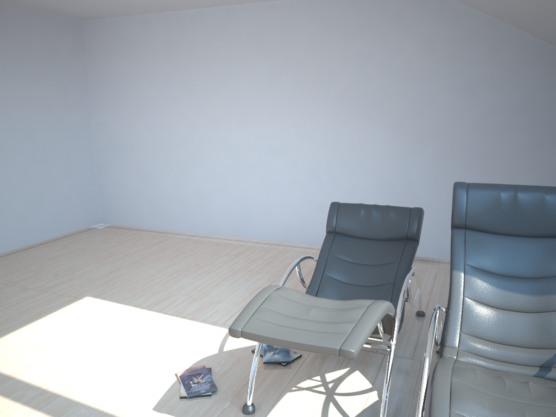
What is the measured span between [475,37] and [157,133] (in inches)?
161

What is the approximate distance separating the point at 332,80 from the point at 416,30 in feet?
3.37

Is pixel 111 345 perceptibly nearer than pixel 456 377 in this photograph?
No

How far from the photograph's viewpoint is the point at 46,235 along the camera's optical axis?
20.9 ft

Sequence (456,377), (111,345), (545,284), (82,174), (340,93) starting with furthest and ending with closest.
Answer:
(82,174)
(340,93)
(111,345)
(545,284)
(456,377)

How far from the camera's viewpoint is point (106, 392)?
117 inches

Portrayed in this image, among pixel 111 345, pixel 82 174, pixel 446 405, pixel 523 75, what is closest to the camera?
pixel 446 405

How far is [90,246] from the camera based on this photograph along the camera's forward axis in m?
6.20

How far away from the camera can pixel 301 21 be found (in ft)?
18.1

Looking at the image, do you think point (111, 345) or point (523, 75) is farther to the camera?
point (523, 75)

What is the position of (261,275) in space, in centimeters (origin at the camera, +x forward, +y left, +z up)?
(507, 17, -70)

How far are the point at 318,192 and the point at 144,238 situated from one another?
2.51 meters

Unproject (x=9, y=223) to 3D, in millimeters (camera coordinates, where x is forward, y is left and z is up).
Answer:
(5849, 3261, -188)

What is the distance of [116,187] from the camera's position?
7015 mm

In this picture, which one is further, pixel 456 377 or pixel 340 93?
pixel 340 93

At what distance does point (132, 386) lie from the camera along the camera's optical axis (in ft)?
9.99

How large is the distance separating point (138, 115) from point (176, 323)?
3660mm

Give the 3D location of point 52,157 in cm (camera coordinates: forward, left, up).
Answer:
(638, 298, 68)

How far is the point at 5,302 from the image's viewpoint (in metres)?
4.41

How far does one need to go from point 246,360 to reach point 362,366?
80 cm

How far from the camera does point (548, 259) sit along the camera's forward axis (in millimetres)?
2716

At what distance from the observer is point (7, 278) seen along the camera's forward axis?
5022 mm

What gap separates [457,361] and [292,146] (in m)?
3.80
